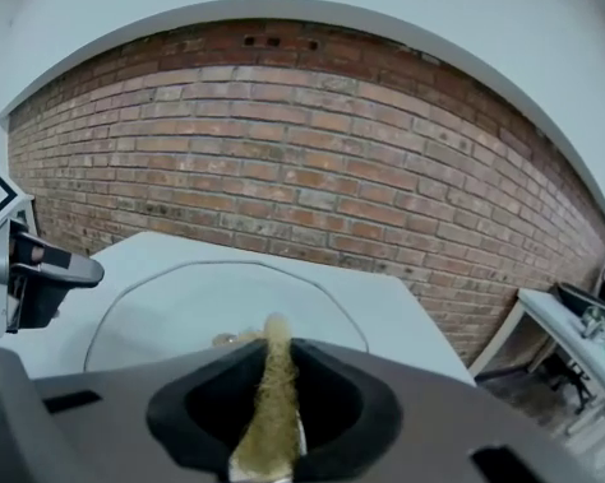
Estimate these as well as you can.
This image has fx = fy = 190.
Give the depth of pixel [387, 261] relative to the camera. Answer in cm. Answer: I'd estimate 65.1 cm.
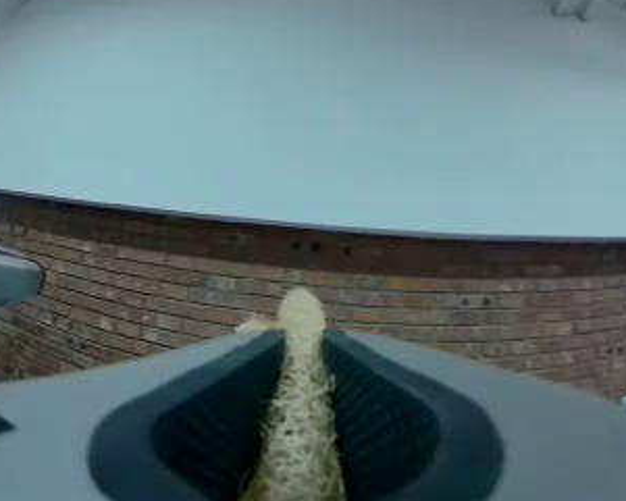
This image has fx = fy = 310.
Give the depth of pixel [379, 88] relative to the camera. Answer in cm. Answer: I'd estimate 115.9 cm.
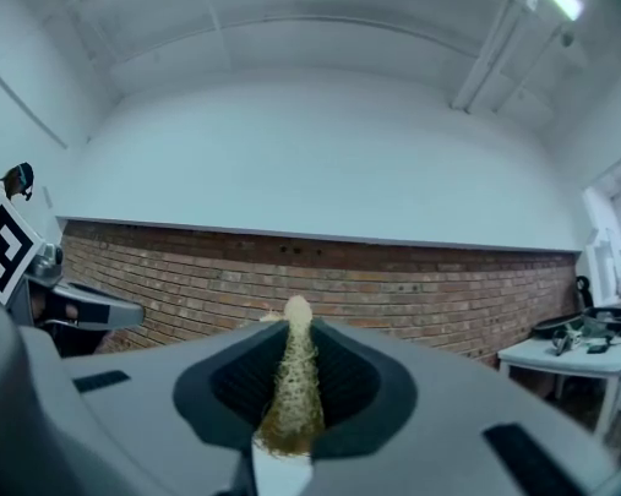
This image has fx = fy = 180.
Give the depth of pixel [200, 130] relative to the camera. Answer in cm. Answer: I'd estimate 103.8 cm.
